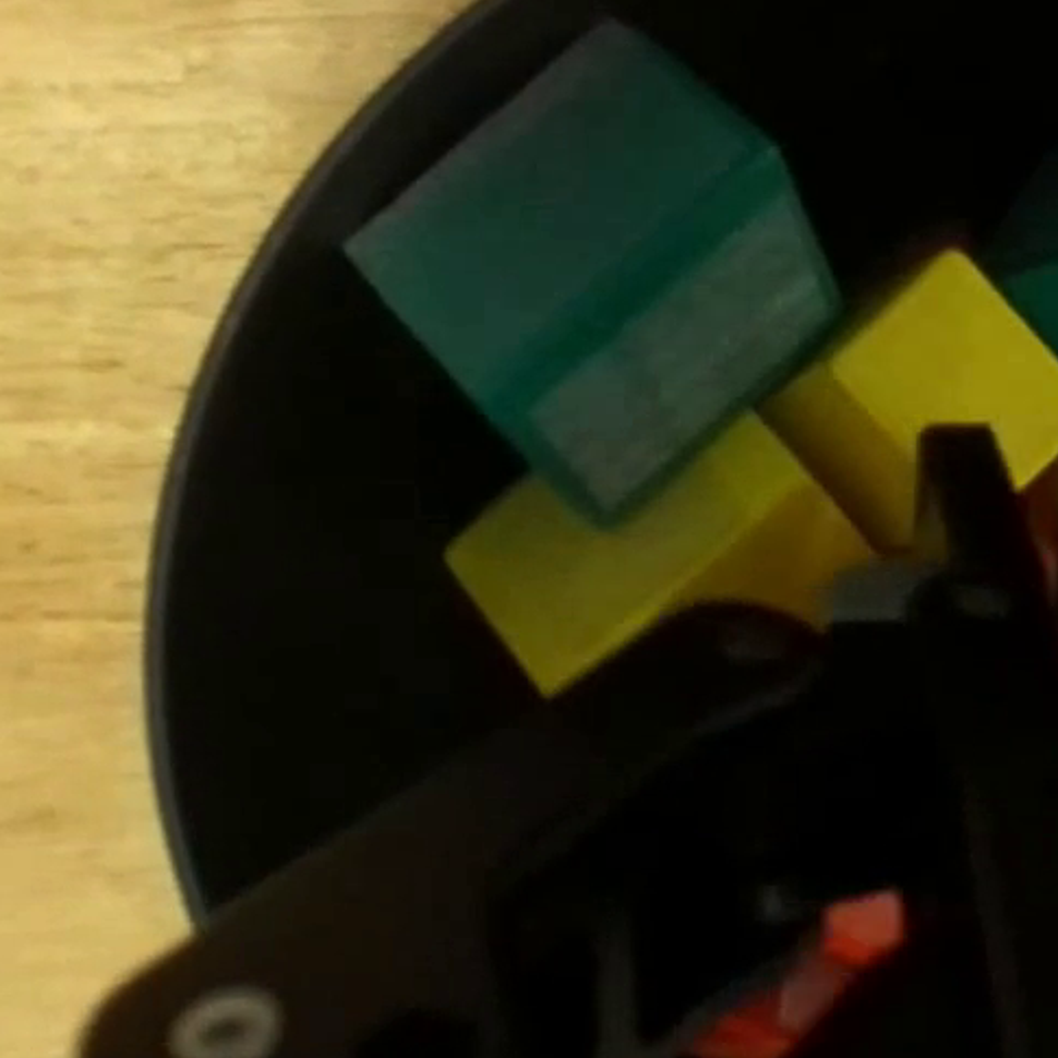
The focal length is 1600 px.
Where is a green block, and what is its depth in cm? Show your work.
Location: (594, 262)
Edge pixels: (468, 394), (763, 136)
Size in the image = √((763 - 468)² + (394 - 136)²) = 392 px
Real size ≈ 4.0 cm
Distance = focal length · real size / size in the image = 1600 · 4.0 / 392 = 16.3 cm
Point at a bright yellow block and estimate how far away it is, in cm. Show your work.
Location: (932, 361)
Edge pixels: (833, 495), (1026, 328)
Size in the image = √((1026 - 833)² + (495 - 328)²) = 255 px
Real size ≈ 3.1 cm
Distance = focal length · real size / size in the image = 1600 · 3.1 / 255 = 19.5 cm
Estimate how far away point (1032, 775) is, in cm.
9.7
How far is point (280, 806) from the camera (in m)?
0.171
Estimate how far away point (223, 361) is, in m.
0.153
